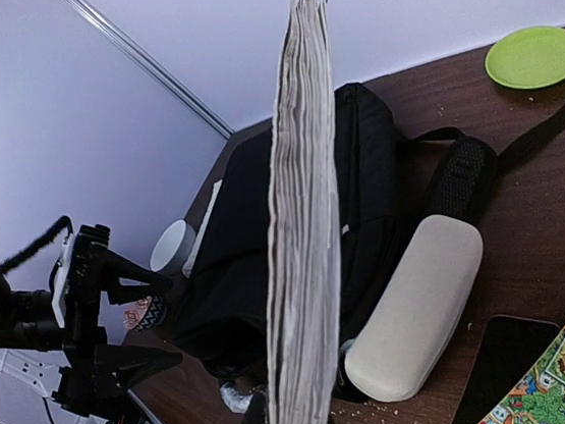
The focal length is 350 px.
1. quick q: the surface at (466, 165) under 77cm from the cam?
yep
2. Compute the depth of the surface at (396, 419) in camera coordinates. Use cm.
26.5cm
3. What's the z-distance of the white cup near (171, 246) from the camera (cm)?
65.3cm
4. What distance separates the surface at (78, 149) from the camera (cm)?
73.5cm
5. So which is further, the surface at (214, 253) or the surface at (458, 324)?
the surface at (214, 253)
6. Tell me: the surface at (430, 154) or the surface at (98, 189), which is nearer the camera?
the surface at (430, 154)
